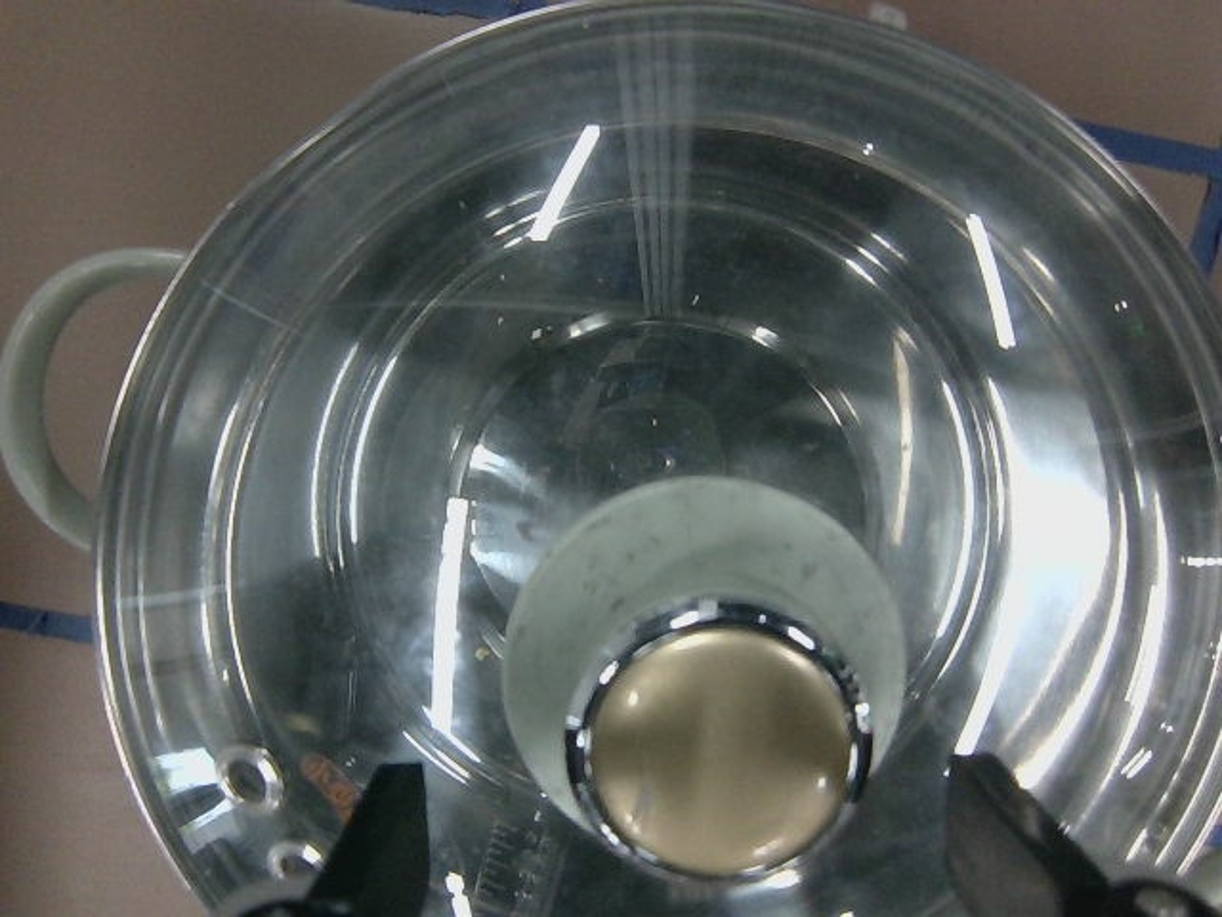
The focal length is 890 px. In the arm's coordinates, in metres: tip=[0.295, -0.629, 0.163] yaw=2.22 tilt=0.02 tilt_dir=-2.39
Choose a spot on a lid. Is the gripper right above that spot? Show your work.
Lid: at (617, 249)
Where the gripper would land: (680, 778)
Offset right in the image ≈ -0.009 m
Offset up in the image ≈ 0.109 m
Image right, in the arm's axes = (cos(yaw), sin(yaw)) = (cos(2.22), sin(2.22)) = (-0.605, 0.797)
Image up, in the arm's axes = (-sin(yaw), cos(yaw)) = (-0.797, -0.605)
Move = offset right × image right + offset up × image up = -0.009 × (-0.605, 0.797) + 0.109 × (-0.797, -0.605) = (-0.081, -0.073) m
Goal = tip + move = (0.295, -0.629) + (-0.081, -0.073) = (0.214, -0.702) m
Distance to move = √((-0.081)² + (-0.073)²) = 0.109 m
Lined up (within 0.02 m)? 0.109 ≥ 0.02, so no
